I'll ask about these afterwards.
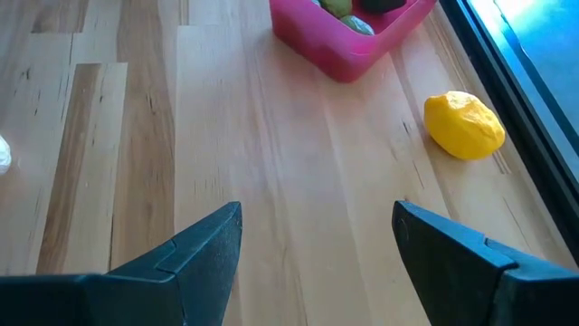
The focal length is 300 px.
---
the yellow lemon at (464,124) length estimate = 3 inches
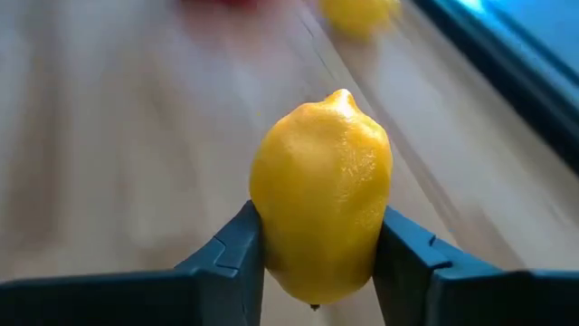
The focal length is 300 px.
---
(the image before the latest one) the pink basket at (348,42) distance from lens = 10 inches
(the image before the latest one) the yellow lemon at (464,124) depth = 9 inches
